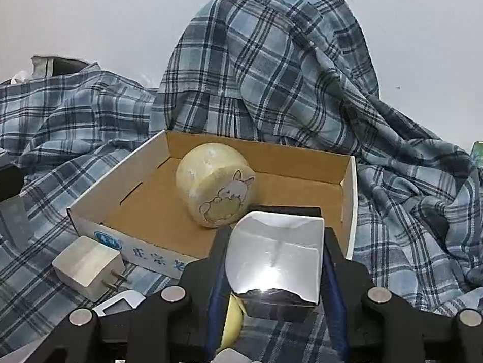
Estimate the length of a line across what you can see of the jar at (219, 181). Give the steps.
Actual size ≈ 6.7 cm
Opposite edges: (182, 201), (249, 166)
Apparent size = √((249 − 182)² + (201 − 166)²) = 76 px
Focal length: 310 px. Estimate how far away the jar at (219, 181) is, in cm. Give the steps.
Distance = focal length × actual size / apparent size = 310 × 6.7 / 76 = 27.3 cm
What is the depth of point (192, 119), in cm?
38.1
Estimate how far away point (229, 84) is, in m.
0.37
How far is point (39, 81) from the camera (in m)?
0.40
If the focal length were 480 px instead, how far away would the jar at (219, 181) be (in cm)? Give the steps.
Distance = focal length × actual size / apparent size = 480 × 6.7 / 76 = 42.3 cm
